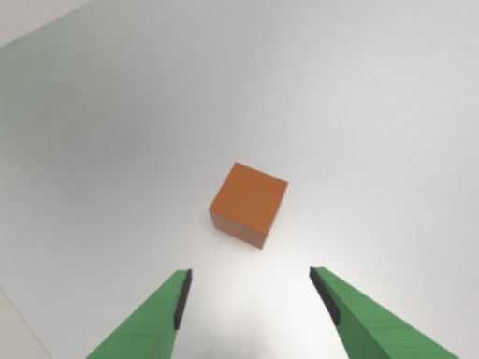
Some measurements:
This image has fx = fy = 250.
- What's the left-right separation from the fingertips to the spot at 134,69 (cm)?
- 16.4 cm left
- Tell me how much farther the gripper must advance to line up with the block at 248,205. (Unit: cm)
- 8.4 cm
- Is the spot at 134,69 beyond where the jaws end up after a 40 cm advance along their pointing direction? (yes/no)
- no
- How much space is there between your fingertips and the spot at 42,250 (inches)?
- 9.5 in
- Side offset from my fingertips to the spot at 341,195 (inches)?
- 4.5 in right
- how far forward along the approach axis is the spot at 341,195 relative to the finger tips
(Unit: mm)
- 143 mm
